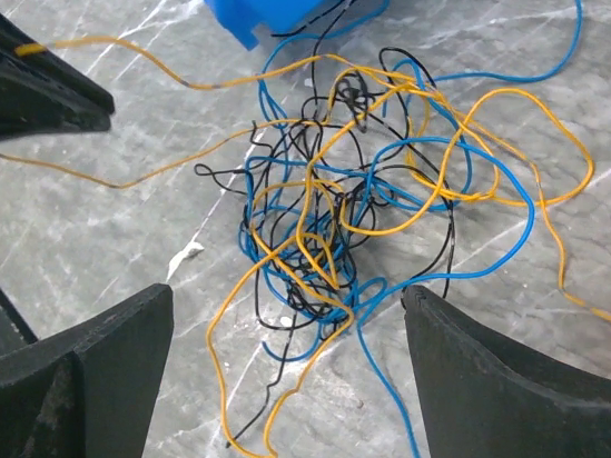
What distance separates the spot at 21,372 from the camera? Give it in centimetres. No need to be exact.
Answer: 8 centimetres
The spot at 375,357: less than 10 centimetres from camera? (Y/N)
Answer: N
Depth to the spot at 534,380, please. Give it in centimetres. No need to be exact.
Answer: 7 centimetres
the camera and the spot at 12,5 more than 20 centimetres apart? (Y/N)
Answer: Y
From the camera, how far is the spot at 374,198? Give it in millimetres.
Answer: 261 millimetres
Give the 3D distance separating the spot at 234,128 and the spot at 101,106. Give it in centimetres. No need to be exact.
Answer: 12 centimetres
